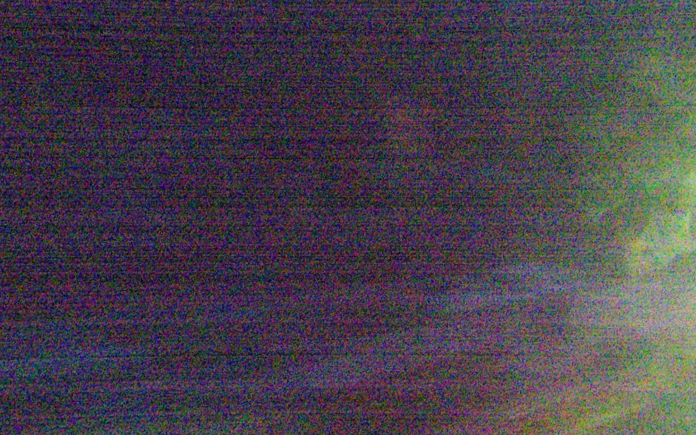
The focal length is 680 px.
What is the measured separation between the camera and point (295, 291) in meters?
6.80

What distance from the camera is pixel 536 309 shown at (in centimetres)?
693

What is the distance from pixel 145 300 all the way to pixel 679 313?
5432 millimetres

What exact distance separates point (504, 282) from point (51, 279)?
5054 mm

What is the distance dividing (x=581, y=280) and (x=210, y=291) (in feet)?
15.3

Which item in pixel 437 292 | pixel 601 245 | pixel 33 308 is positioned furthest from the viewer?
pixel 601 245

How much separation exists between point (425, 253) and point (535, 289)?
1.31 metres

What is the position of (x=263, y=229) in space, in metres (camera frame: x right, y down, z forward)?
(-1.24, 0.17, 9.93)

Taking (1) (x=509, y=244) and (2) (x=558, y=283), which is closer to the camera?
(2) (x=558, y=283)

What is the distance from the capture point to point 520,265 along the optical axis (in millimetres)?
9083

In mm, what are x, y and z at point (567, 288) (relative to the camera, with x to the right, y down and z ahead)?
(2610, 813, 8060)

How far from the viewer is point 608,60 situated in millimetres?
11729

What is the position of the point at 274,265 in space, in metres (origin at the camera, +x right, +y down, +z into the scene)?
(-0.86, 0.53, 7.94)

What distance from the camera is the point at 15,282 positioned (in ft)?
17.3

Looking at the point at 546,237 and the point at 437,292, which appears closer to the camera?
the point at 437,292

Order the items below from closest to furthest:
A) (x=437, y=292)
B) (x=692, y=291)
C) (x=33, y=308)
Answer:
(x=33, y=308), (x=437, y=292), (x=692, y=291)

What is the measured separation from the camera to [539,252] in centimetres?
997

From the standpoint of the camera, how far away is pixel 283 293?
6.63 metres

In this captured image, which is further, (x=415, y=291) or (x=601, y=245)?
(x=601, y=245)

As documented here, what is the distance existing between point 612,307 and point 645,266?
81.4 inches

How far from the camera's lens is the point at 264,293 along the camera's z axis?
657cm

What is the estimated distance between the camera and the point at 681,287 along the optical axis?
316 inches

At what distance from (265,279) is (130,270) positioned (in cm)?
136
